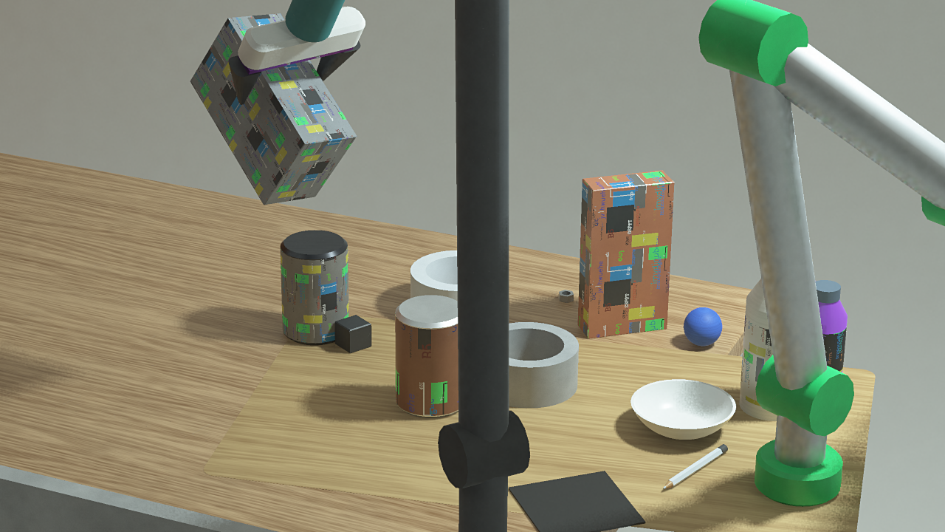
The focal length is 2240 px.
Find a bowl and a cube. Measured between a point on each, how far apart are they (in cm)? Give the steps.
Bowl: at (683, 408), depth ≈ 233.4 cm
Cube: at (353, 334), depth ≈ 244.5 cm
Gap across the image ≈ 35.8 cm
Depth gap = 244.5 - 233.4 = 11.1 cm
Distance = sqrt(gap across the image^2 + depth gap^2) = sqrt(35.8^2 + 11.1^2) = 37.5 cm
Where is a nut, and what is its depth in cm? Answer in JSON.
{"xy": [565, 296], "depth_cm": 257.2}
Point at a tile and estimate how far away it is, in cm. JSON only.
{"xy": [576, 504], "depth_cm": 216.2}
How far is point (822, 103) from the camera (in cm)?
193.6
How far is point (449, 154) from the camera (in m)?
4.682
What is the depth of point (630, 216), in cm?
244.2
